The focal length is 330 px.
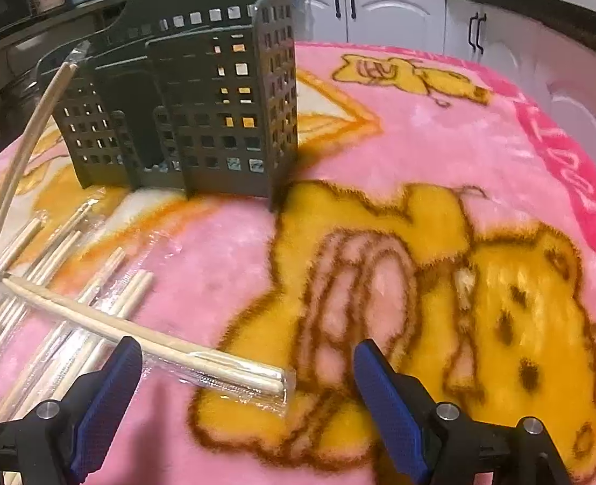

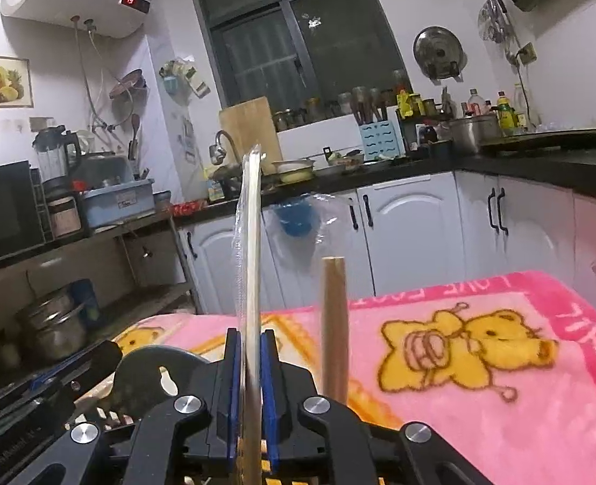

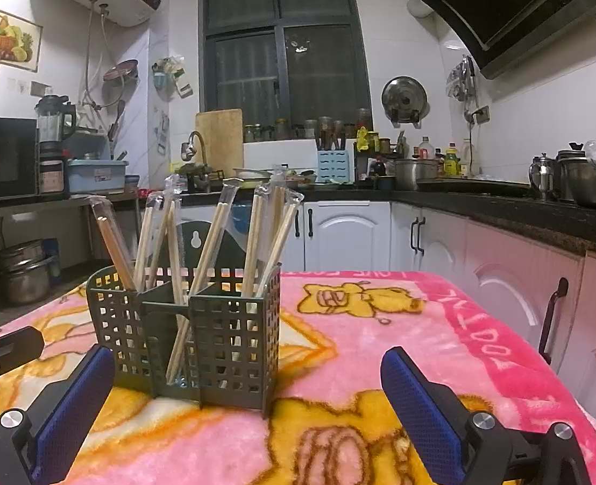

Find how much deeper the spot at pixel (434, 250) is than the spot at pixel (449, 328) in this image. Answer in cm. From the camera, the spot at pixel (434, 250) is more distant than the spot at pixel (449, 328) by 50.3 centimetres.
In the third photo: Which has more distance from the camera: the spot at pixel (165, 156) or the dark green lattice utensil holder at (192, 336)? Comparing the dark green lattice utensil holder at (192, 336) with the spot at pixel (165, 156), the object at greater depth is the spot at pixel (165, 156).
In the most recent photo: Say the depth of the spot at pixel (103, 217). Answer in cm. Judging by eye, the spot at pixel (103, 217) is 21.9 centimetres from the camera.
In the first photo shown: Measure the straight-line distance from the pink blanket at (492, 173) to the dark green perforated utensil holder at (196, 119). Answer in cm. The dark green perforated utensil holder at (196, 119) lies at a distance from the pink blanket at (492, 173) of about 21.6 centimetres.
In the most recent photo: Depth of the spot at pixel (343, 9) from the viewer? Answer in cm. The depth of the spot at pixel (343, 9) is 194.6 centimetres.
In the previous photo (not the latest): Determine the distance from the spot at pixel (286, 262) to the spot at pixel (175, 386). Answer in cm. The distance separating the spot at pixel (286, 262) and the spot at pixel (175, 386) is roughly 128.3 centimetres.
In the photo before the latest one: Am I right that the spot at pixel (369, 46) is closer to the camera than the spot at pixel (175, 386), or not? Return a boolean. False
